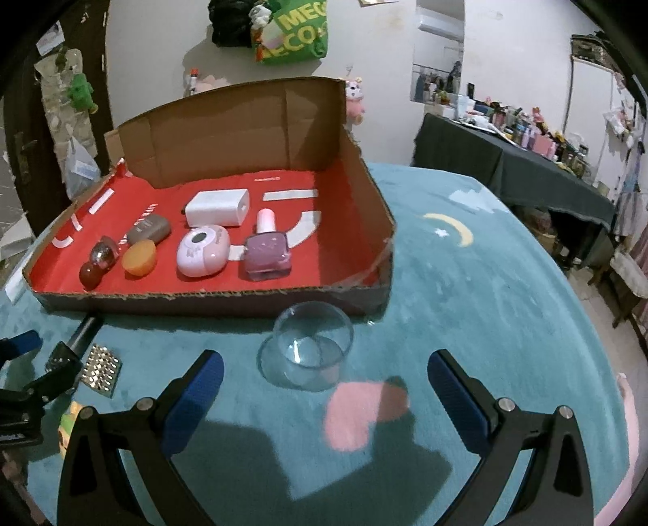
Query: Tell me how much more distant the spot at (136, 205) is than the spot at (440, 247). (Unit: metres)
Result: 0.061
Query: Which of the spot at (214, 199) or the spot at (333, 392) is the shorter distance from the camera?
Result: spot at (333, 392)
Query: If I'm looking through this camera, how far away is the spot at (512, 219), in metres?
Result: 0.265
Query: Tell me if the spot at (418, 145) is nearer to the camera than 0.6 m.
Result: No.
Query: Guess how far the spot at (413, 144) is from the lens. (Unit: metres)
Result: 1.191
